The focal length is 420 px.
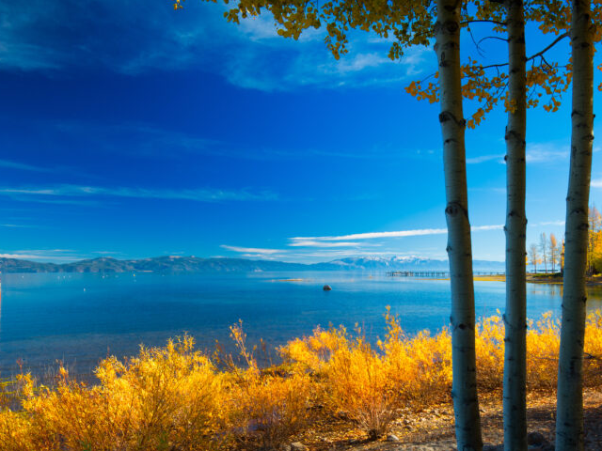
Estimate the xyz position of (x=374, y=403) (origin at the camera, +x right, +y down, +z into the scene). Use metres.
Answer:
(1.07, 2.53, 5.81)

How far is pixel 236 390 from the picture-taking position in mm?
6631

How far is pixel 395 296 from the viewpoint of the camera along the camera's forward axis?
50.9 metres

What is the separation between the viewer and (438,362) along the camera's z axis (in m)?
8.83

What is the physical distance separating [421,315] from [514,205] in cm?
2736

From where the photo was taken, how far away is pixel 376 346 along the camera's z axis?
13.2m

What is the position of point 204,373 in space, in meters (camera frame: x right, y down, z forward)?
(-1.33, 2.15, 6.35)

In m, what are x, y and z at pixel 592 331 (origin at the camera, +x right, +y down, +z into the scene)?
(6.36, 2.33, 8.19)

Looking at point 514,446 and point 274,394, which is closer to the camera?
point 514,446

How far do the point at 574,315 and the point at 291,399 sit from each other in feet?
15.3

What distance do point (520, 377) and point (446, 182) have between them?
144cm

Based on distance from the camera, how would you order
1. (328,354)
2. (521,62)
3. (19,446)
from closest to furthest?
(521,62) < (19,446) < (328,354)

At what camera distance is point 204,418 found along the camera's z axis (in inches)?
218

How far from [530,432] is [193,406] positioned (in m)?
4.03

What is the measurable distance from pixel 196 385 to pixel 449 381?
459cm

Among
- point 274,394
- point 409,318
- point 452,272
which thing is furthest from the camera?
point 409,318

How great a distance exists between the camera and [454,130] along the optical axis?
2.21 meters

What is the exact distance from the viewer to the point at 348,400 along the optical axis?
6.26 metres

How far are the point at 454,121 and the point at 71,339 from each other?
26018 millimetres

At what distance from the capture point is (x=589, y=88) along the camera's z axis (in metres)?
2.31

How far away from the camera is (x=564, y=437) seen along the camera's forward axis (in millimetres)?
2366

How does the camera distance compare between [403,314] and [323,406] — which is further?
[403,314]
